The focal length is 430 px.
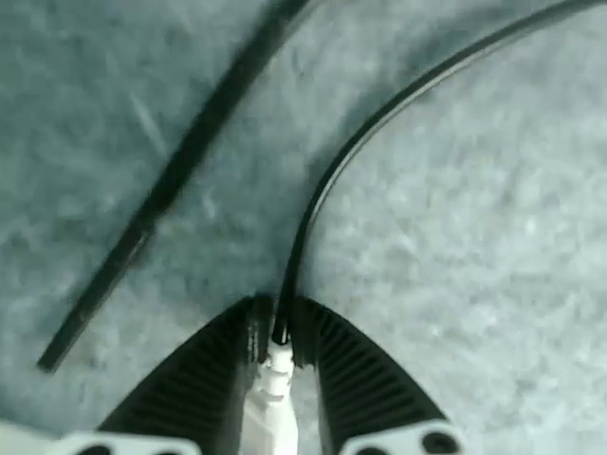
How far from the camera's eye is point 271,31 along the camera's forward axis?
0.09 meters

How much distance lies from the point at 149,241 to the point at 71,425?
72mm

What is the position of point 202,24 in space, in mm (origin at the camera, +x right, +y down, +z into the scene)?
(-24, -43, 91)

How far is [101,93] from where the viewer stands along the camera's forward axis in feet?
0.32

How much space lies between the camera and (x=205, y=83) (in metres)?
0.10

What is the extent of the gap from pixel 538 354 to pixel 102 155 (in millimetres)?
130

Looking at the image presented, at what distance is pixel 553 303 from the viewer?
0.390 feet

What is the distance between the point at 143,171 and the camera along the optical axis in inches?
4.05

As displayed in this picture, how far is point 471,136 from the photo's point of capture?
100 mm

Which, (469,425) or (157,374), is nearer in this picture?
(157,374)

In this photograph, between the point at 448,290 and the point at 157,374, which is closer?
the point at 157,374

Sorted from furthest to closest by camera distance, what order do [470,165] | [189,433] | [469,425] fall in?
[469,425]
[470,165]
[189,433]

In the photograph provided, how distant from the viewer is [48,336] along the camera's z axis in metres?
0.12

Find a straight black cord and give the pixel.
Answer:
(181, 174)

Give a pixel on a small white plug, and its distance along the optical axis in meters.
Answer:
(272,384), 0.117 meters

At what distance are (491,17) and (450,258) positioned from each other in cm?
5.7

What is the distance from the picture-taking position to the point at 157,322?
119mm

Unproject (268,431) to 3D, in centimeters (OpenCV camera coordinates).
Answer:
(-1.3, 5.7, 12.1)
